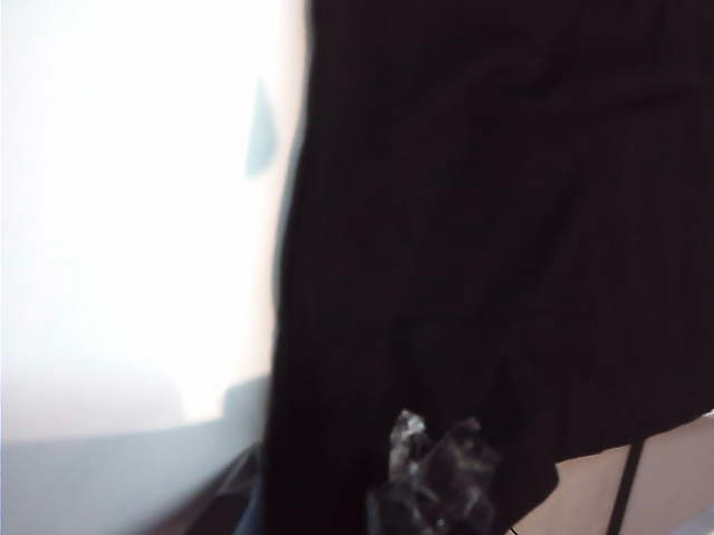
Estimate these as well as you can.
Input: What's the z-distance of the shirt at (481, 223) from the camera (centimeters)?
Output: 14.9 cm, roughly.
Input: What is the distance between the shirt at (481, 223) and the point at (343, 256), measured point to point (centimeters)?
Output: Best guess: 5.3 cm.
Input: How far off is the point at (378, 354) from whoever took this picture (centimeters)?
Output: 12.8 cm or so.
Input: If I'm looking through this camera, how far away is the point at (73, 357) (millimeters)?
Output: Maybe 80 mm.
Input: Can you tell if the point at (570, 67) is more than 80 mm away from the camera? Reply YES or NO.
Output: YES
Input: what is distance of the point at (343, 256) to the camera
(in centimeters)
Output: Roughly 11.5 cm.
